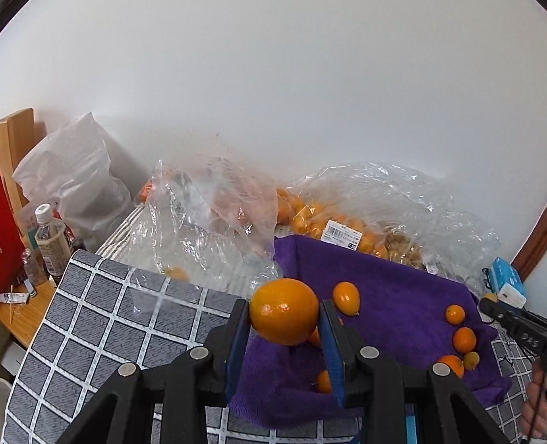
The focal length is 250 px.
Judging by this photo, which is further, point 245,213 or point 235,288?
point 245,213

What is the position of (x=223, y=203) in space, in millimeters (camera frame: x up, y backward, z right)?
(24, -300, -62)

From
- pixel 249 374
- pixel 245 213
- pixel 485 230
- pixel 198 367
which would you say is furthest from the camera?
pixel 485 230

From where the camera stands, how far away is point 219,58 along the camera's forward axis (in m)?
0.345

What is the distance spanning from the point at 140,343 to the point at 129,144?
1.370 feet

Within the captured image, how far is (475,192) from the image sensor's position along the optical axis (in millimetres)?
400

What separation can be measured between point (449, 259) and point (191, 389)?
0.478 meters

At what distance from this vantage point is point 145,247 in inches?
9.66

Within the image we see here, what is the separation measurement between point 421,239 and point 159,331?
16.42 inches

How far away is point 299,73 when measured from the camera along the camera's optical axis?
13.75 inches

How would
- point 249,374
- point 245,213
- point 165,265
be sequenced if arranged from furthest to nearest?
point 245,213 → point 165,265 → point 249,374

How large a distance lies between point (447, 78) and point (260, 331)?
492 mm

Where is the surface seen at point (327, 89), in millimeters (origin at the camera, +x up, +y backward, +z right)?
(223, -358, 86)

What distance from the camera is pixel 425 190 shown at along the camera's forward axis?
0.325 metres

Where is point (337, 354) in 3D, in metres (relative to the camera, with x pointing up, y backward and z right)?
(-0.045, -0.073, 0.022)

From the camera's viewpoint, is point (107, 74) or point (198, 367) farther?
point (107, 74)

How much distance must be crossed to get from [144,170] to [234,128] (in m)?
0.218

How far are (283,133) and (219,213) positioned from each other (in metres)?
0.200

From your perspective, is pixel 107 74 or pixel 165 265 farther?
pixel 107 74

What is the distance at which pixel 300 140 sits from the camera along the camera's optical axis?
408 millimetres

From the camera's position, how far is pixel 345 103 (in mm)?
365

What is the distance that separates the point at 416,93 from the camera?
33.2 cm

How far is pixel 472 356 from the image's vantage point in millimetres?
208
